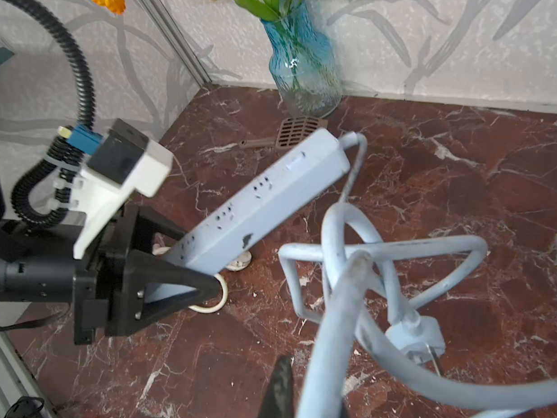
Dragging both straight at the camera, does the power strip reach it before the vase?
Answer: yes
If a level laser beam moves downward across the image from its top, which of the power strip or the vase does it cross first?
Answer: the vase
